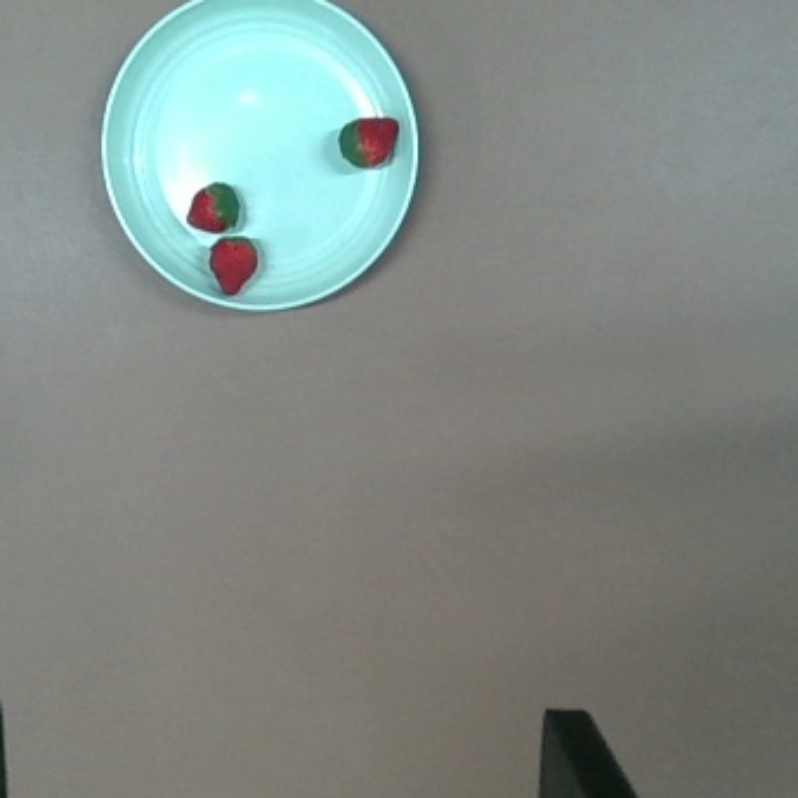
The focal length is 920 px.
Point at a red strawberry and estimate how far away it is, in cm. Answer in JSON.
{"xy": [367, 140], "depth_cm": 56.4}
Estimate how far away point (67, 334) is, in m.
0.613
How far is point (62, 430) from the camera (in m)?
0.624
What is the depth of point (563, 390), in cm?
62.3
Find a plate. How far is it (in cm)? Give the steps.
Pixel: (237, 93)
Edge pixels: (102, 148), (416, 148)
Size in pixels = 416 - 102 = 314 px
Actual size ≈ 19.8 cm
Distance from the camera = focal length × actual size / size in pixels = 920 × 19.8 / 314 = 58.0 cm
